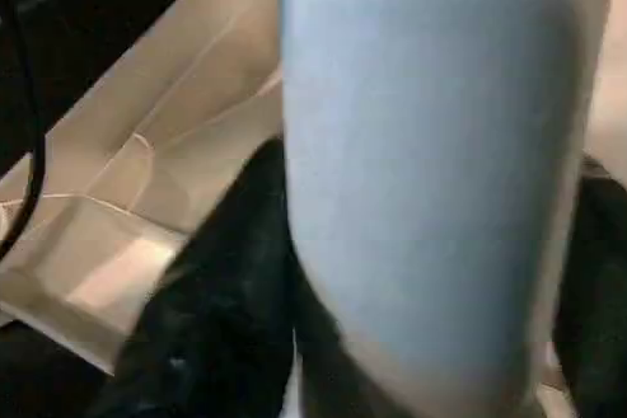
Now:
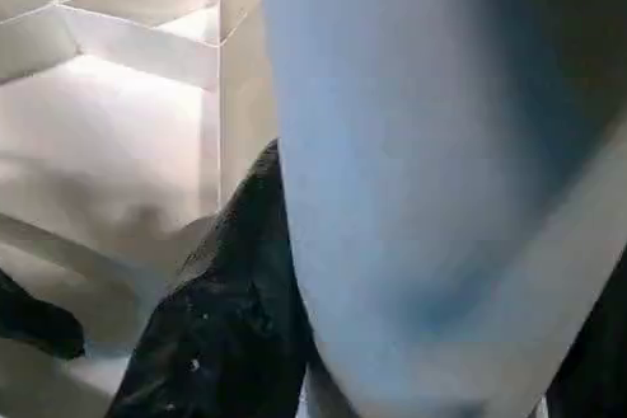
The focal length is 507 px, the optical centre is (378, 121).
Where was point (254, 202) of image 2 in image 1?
on the gripper
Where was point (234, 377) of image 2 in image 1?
on the gripper
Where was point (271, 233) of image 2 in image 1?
on the gripper
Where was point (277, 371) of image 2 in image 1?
on the gripper
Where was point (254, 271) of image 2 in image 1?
on the gripper
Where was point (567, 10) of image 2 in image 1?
out of view
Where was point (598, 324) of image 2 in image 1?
on the gripper
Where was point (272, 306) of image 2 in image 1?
on the gripper
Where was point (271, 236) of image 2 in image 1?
on the gripper
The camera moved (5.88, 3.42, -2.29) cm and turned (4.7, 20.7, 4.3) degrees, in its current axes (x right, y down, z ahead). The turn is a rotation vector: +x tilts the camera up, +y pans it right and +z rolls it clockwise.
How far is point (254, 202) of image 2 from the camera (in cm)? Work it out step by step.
In image 1: it moves with the camera, so can't triangulate
Estimated depth ≈ 7.7 cm
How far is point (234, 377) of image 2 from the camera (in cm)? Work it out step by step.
In image 1: it moves with the camera, so can't triangulate
Estimated depth ≈ 6.1 cm
